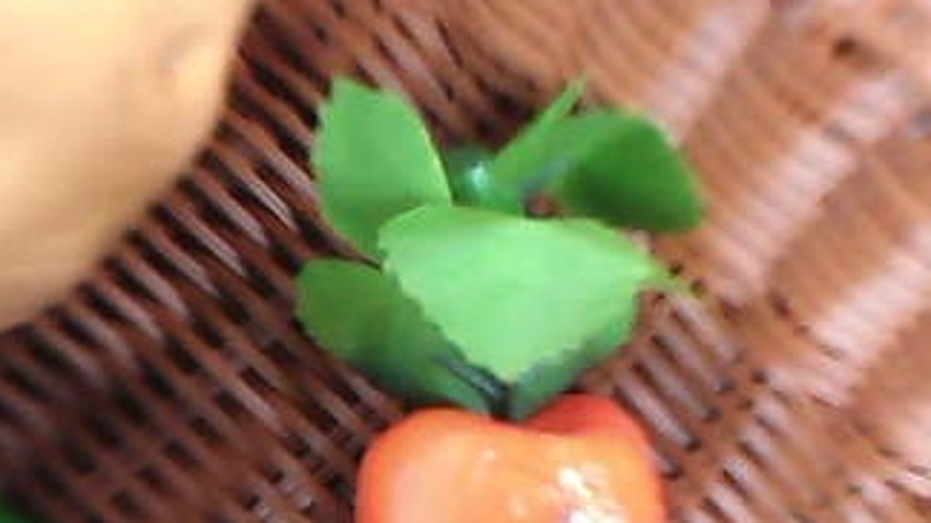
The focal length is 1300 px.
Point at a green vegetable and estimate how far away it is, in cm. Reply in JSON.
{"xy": [492, 294], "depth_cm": 14.1}
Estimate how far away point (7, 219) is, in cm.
15.8
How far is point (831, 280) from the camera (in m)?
0.190
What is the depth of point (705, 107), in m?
0.184
